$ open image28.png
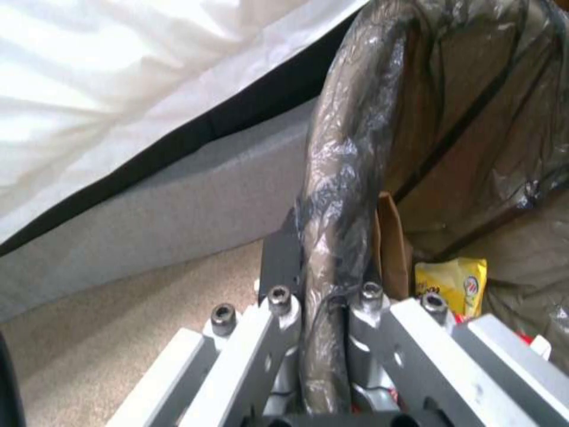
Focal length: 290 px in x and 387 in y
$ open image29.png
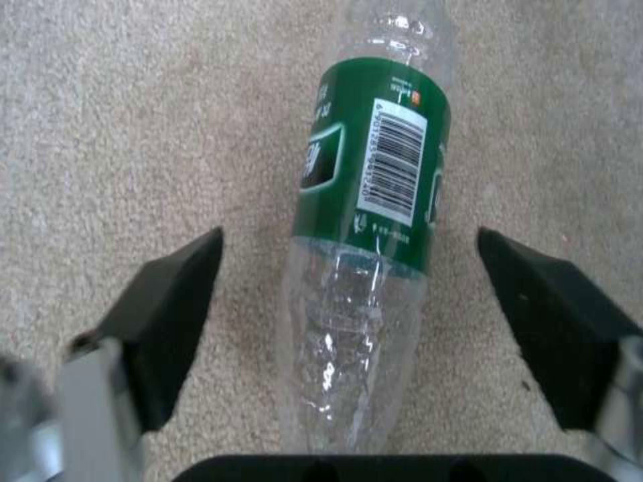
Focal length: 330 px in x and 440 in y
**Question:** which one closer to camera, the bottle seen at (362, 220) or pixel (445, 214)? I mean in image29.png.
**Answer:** The bottle seen at (362, 220).

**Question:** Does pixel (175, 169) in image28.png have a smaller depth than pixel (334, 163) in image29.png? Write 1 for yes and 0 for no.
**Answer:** 0

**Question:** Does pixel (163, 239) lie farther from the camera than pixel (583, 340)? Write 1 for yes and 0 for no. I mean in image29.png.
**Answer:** 1

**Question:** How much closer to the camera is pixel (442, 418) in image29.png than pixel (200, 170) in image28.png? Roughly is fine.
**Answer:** 39 cm.

